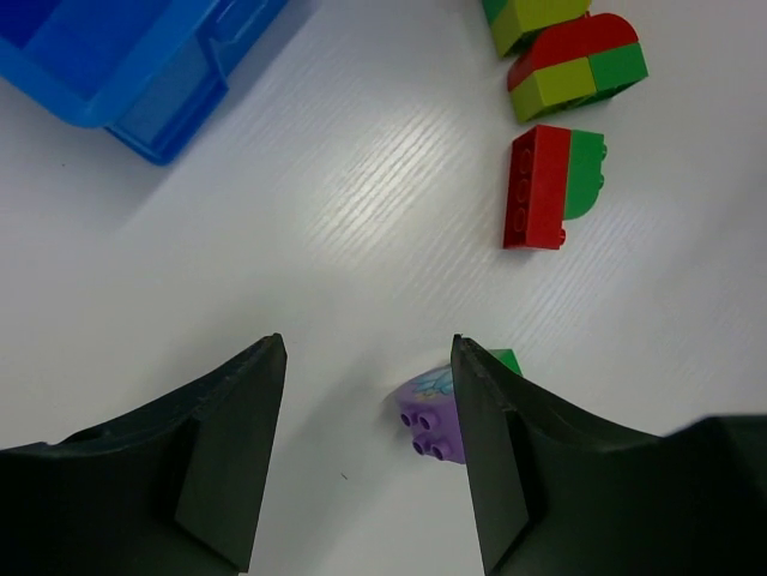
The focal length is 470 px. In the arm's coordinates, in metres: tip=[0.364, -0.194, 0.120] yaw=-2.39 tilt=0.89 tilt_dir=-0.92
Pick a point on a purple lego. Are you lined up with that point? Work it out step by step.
Purple lego: at (424, 399)
Going straight down, the gripper lands at: (351, 324)
Offset right in the image: about 0.034 m
Offset up in the image: about -0.036 m
Image right, in the arm's axes = (cos(yaw), sin(yaw)) = (cos(-2.39), sin(-2.39)) = (-0.731, -0.683)
Image up, in the arm's axes = (-sin(yaw), cos(yaw)) = (0.683, -0.731)
Move = offset right * image right + offset up * image up = 0.034 * (-0.731, -0.683) + (-0.036) * (0.683, -0.731) = (-0.049, 0.003) m
New position = tip + move = (0.364, -0.194) + (-0.049, 0.003) = (0.315, -0.191) m
Length of the move = sqrt((-0.049)^2 + 0.003^2) = 0.049 m
Lined up (within 0.02 m)? 0.049 >= 0.02, so no
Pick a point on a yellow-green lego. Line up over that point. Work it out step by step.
Yellow-green lego: at (560, 87)
Going straight down, the gripper lands at: (351, 324)
Offset right in the image: about 0.108 m
Offset up in the image: about 0.123 m
Image right, in the arm's axes = (cos(yaw), sin(yaw)) = (cos(-2.39), sin(-2.39)) = (-0.731, -0.683)
Image up, in the arm's axes = (-sin(yaw), cos(yaw)) = (0.683, -0.731)
Move = offset right * image right + offset up * image up = 0.108 * (-0.731, -0.683) + 0.123 * (0.683, -0.731) = (0.005, -0.164) m
New position = tip + move = (0.364, -0.194) + (0.005, -0.164) = (0.369, -0.358) m
Length of the move = sqrt(0.005^2 + (-0.164)^2) = 0.164 m
Lined up to begin with (within 0.02 m)? 0.164 >= 0.02, so no
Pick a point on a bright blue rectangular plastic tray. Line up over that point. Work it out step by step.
Bright blue rectangular plastic tray: at (137, 69)
Going straight down, the gripper lands at: (351, 324)
Offset right in the image: about -0.078 m
Offset up in the image: about 0.096 m
Image right, in the arm's axes = (cos(yaw), sin(yaw)) = (cos(-2.39), sin(-2.39)) = (-0.731, -0.683)
Image up, in the arm's axes = (-sin(yaw), cos(yaw)) = (0.683, -0.731)
Move = offset right * image right + offset up * image up = -0.078 * (-0.731, -0.683) + 0.096 * (0.683, -0.731) = (0.123, -0.017) m
New position = tip + move = (0.364, -0.194) + (0.123, -0.017) = (0.487, -0.211) m
Length of the move = sqrt(0.123^2 + (-0.017)^2) = 0.124 m
Lined up to begin with (within 0.02 m)? 0.124 >= 0.02, so no
